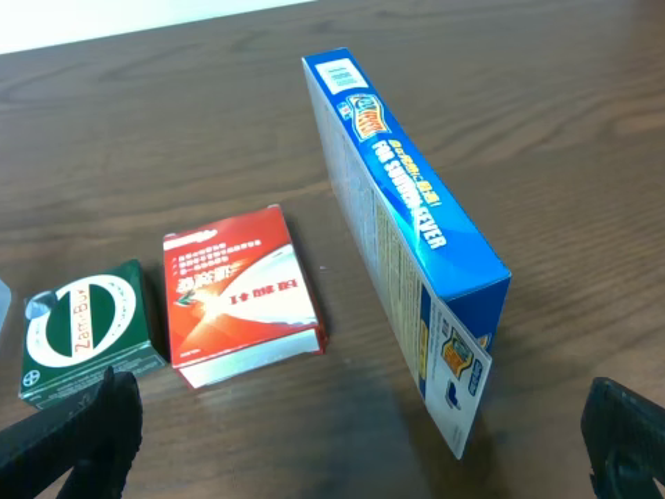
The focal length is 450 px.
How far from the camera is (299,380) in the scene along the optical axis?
23.1cm

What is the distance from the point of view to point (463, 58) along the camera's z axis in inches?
16.42

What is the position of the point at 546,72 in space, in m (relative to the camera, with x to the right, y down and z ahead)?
(0.192, -0.158, 0.388)

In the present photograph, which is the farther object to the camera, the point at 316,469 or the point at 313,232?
the point at 313,232

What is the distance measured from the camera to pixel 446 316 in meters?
0.136

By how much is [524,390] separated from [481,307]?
9.4 centimetres

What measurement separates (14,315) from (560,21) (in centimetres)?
53.4

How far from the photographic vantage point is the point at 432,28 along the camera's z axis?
1.520ft

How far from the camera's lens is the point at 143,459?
0.216 metres

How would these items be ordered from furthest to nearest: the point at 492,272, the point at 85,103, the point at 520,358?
the point at 85,103
the point at 520,358
the point at 492,272

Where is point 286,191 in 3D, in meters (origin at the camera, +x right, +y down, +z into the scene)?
(-0.032, -0.041, 0.324)

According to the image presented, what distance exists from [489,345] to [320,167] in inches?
8.20

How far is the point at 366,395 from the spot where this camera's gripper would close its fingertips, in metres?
0.132

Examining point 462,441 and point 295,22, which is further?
point 295,22

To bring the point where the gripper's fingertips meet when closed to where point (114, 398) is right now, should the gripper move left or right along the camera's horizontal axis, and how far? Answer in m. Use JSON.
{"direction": "left", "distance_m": 0.047}

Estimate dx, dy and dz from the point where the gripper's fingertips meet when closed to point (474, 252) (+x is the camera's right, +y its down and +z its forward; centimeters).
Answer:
(4.1, -3.3, 5.0)

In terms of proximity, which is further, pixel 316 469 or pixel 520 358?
pixel 520 358

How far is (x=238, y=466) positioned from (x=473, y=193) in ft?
0.710

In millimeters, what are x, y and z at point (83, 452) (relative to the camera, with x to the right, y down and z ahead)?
(-43, 35, 80)

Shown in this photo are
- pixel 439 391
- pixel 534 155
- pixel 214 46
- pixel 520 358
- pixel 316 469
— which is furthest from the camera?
pixel 214 46

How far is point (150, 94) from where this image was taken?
43.4 cm

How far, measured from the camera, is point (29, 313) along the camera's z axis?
0.248 meters

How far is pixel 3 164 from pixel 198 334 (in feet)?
0.940

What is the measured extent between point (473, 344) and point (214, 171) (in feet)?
0.891

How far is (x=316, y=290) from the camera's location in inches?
10.46

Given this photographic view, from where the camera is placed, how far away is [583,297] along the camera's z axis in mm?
240

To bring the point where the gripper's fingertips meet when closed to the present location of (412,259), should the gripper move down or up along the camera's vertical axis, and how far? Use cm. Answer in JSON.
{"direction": "up", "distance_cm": 3.1}
